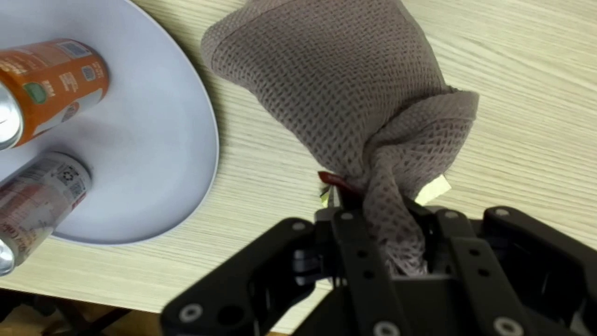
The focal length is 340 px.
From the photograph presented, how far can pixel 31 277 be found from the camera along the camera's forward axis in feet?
1.355

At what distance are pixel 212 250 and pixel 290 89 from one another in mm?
297

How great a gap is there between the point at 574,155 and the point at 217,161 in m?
0.349

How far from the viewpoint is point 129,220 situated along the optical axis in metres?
0.364

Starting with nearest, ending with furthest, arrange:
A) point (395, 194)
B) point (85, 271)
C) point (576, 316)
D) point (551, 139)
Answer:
point (576, 316), point (395, 194), point (551, 139), point (85, 271)

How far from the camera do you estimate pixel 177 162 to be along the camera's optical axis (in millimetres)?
332

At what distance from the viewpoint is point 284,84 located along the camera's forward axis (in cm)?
14.7

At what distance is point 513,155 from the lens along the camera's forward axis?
336 mm

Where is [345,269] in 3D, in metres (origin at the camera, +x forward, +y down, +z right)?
(0.088, 0.027, 0.011)

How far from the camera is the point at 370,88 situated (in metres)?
0.146

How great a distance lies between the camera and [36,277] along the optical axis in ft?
1.355

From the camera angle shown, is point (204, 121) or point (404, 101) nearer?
point (404, 101)

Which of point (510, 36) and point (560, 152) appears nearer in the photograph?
point (510, 36)

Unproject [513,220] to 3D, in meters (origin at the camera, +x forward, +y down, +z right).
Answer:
(0.119, 0.020, 0.074)

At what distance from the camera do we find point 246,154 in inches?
13.16

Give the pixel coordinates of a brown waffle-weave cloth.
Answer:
[335,70]

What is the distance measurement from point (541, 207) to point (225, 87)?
352 mm

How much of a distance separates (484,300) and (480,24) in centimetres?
26.8
